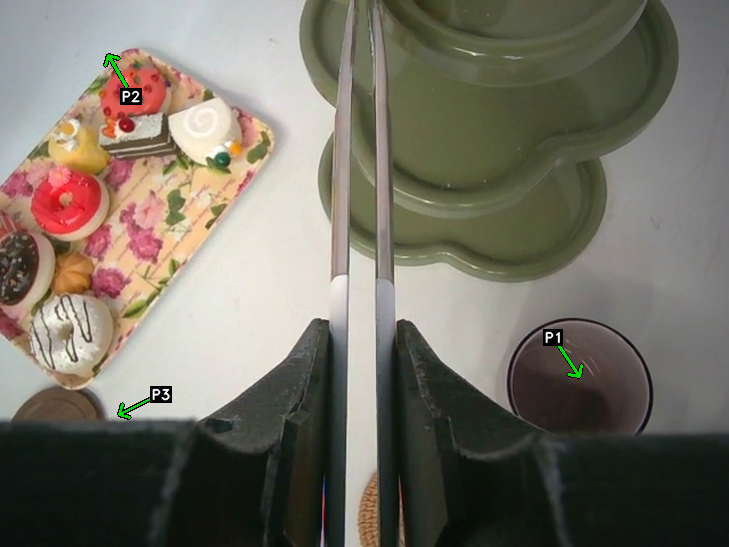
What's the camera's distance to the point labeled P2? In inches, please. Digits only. 20.9
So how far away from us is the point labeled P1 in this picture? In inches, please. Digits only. 14.9
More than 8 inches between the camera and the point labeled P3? Yes.
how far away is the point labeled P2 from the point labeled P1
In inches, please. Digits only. 22.3
